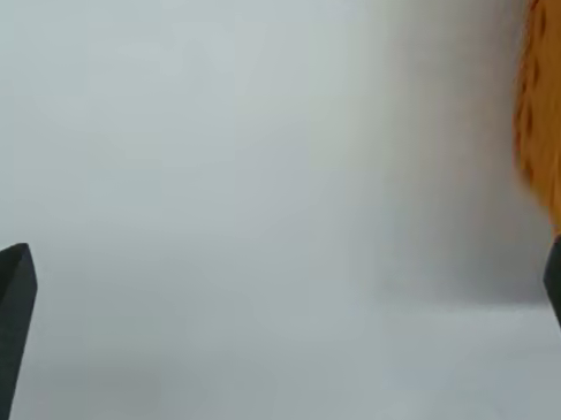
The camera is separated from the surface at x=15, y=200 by 12.6 inches.
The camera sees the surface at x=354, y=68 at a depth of 14.1 inches.
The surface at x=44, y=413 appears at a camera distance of 13.0 inches.
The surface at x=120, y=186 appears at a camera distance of 13.0 inches.
